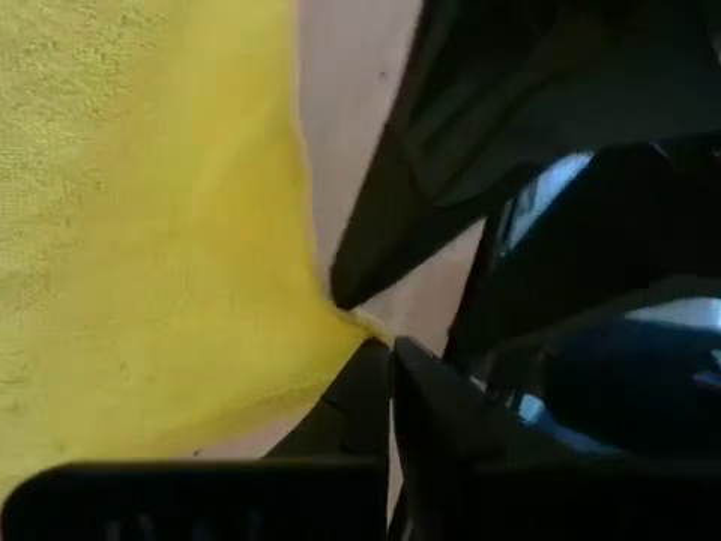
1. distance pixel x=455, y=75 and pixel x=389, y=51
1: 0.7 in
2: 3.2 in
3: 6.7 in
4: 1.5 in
3
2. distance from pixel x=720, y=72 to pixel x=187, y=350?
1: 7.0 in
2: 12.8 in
1
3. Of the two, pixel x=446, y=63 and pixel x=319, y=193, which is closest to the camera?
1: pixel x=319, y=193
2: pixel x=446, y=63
2
